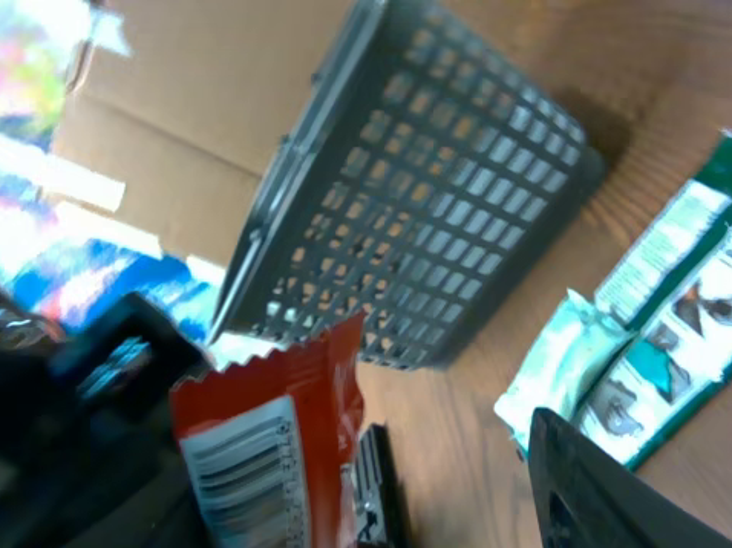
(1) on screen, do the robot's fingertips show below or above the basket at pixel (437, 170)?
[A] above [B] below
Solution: [B] below
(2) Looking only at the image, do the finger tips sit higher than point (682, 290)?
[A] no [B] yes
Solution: [A] no
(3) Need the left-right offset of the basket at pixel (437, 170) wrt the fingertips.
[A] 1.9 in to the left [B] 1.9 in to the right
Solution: [B] 1.9 in to the right
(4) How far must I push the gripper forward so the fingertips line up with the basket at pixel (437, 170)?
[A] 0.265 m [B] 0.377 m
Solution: [B] 0.377 m
